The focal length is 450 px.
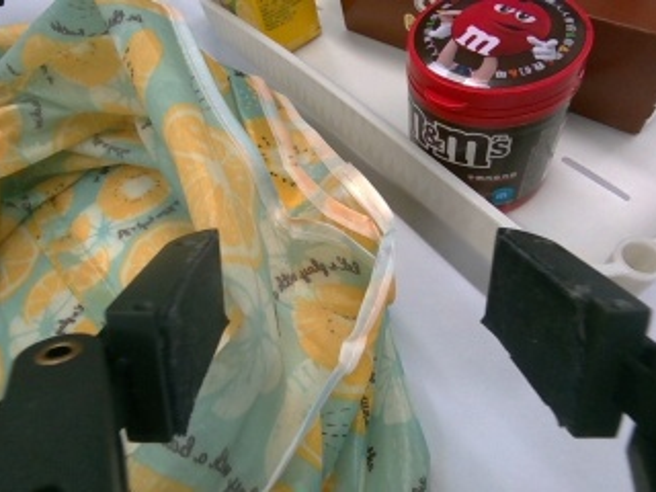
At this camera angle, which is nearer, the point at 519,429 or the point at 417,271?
the point at 519,429

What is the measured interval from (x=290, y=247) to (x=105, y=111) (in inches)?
5.48

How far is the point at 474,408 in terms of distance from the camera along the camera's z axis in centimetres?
16.8

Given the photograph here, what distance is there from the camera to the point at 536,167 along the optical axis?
0.183 m

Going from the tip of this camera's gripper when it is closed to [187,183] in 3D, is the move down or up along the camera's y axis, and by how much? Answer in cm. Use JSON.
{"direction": "up", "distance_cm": 2.4}

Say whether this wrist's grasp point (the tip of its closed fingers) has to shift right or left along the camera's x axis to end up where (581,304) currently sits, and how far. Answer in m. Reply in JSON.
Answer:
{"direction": "right", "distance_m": 0.030}

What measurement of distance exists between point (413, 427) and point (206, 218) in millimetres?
102

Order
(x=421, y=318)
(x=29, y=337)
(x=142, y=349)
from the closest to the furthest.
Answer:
(x=142, y=349) < (x=421, y=318) < (x=29, y=337)

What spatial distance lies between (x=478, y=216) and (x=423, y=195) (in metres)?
0.036

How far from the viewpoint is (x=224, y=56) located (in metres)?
0.311

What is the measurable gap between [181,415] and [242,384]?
1.39 inches

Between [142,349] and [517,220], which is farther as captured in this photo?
[517,220]

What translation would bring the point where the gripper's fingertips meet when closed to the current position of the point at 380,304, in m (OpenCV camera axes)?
(0.007, 0.012, 0.028)

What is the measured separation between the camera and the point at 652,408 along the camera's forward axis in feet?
0.205

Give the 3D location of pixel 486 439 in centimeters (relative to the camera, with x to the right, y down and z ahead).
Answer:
(5.8, 7.1, 16.2)

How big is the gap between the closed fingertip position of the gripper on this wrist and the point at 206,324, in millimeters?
45

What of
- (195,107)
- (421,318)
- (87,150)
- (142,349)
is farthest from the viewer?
(87,150)

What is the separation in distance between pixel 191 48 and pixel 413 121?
0.092 metres

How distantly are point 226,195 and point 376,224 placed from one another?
5.9 cm

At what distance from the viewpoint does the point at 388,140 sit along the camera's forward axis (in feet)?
0.659

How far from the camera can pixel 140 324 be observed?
0.066 meters

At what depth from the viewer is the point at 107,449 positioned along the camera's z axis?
0.049 meters

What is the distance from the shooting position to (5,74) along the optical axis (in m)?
0.219

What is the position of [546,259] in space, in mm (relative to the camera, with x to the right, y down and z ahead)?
(41, 2, 82)

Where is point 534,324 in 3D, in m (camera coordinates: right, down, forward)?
(0.038, 0.015, 0.082)

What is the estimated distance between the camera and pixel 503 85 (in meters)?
0.148

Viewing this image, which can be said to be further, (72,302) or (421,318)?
(72,302)
